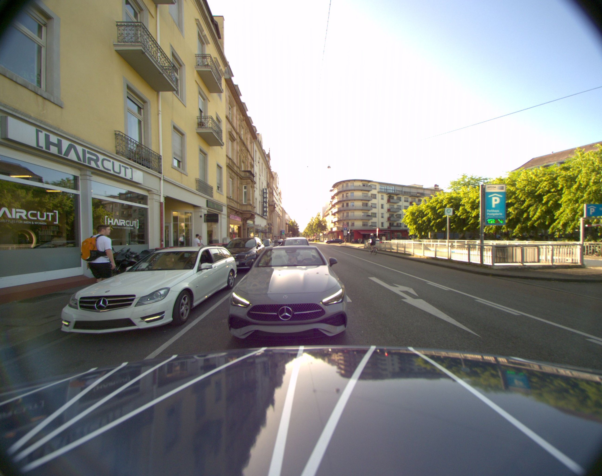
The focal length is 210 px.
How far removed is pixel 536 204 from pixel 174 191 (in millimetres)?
27045

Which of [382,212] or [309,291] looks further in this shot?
[382,212]

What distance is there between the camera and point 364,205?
6233 cm

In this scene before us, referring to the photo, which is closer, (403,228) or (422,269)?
(422,269)

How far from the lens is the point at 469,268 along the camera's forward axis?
10463 mm

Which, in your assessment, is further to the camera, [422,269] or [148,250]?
[422,269]

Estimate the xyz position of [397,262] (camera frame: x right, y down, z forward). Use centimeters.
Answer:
(647, 146, 1431)

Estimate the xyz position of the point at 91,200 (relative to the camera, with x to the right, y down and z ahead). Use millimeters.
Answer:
(-7022, -1313, 7051)

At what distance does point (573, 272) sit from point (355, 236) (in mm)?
52687

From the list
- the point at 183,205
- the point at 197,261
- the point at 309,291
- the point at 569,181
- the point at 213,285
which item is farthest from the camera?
the point at 569,181

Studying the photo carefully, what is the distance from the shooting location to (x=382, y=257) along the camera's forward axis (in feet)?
56.7

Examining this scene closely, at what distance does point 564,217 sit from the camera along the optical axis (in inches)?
577

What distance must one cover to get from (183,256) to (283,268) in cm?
247

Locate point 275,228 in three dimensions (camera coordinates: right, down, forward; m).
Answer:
(-7.13, -3.09, 56.16)

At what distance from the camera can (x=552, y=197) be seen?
16.3 meters

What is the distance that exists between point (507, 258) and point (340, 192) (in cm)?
5654

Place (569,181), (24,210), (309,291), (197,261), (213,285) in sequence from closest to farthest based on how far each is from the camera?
(309,291)
(197,261)
(213,285)
(24,210)
(569,181)

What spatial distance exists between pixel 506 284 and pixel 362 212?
182 ft

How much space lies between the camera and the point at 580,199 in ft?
46.9

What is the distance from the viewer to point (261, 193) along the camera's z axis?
119 feet

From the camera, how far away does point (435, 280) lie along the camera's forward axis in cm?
828

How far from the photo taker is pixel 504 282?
800cm

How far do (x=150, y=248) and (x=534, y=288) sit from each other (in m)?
14.9
